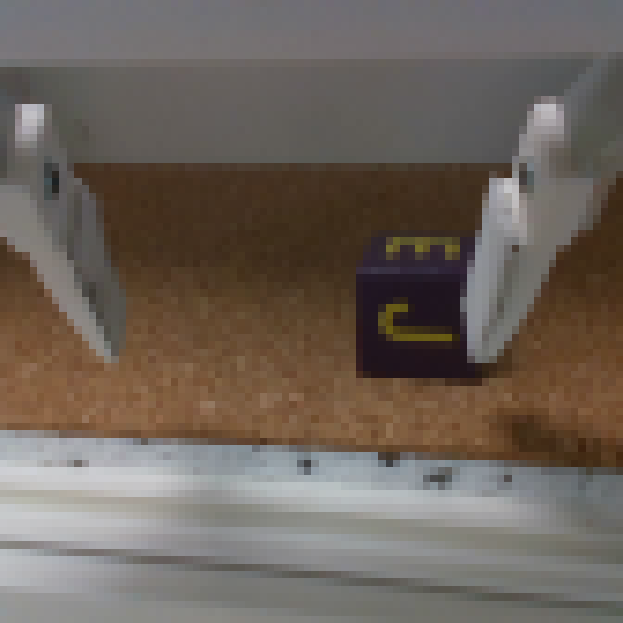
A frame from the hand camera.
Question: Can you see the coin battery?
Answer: no

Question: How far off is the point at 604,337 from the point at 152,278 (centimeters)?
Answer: 17.1 cm

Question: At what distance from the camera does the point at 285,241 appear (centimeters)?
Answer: 35.0 cm

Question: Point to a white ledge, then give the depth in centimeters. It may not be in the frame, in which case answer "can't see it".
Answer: 300,515, 19.4 cm

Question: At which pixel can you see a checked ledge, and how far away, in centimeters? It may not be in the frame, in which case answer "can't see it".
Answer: can't see it

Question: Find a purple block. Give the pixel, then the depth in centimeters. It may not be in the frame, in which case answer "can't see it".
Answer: 411,307, 21.7 cm

